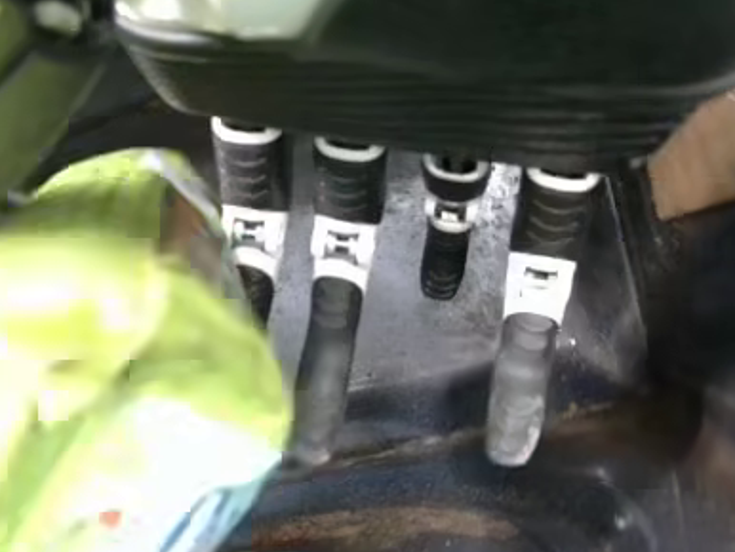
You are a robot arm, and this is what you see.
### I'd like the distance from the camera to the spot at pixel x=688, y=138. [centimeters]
18.6 centimeters

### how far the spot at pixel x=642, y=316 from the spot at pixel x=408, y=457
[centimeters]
12.0 centimeters

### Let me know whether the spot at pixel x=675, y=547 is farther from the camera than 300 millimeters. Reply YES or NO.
NO

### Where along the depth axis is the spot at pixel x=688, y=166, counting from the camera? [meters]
0.193 meters

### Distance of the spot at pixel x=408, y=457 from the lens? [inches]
12.1 inches

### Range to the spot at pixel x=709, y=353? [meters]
0.215 meters

